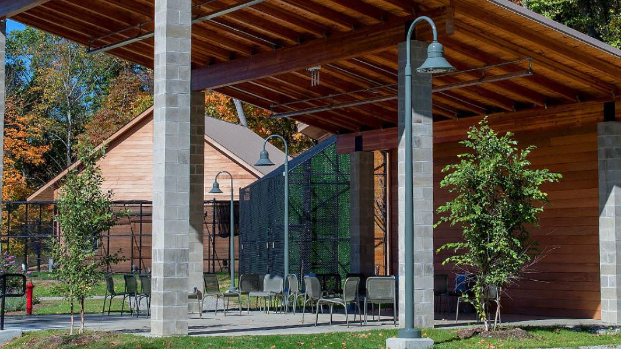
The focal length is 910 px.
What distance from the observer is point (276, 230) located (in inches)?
1043

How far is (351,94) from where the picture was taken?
832 inches

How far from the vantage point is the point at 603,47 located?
586 inches

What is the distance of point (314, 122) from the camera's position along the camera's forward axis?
78.4 feet

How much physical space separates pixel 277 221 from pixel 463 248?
7241mm

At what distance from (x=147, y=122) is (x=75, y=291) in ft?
81.2

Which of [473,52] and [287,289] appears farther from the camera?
[287,289]

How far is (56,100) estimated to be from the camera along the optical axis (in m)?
49.2

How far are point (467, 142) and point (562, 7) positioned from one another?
714 inches

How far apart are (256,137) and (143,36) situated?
82.3 feet

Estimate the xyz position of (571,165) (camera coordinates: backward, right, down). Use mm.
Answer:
(-18414, 5298, -188)

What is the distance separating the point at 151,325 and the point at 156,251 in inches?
44.7

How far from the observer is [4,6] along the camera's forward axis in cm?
1719

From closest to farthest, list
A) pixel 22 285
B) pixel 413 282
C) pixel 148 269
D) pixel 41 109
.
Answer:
1. pixel 413 282
2. pixel 22 285
3. pixel 148 269
4. pixel 41 109

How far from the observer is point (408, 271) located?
498 inches

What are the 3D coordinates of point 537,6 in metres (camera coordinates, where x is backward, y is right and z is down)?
(-29.27, 7.38, -5.47)

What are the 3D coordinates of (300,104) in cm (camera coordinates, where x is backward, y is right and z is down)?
(-2269, -25, -176)

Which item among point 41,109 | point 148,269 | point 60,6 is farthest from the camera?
point 41,109

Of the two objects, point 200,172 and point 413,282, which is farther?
point 200,172

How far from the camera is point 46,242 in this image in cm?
1372

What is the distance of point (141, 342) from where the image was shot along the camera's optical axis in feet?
39.4

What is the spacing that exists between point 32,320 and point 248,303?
4.39 m

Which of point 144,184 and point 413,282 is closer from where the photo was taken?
point 413,282
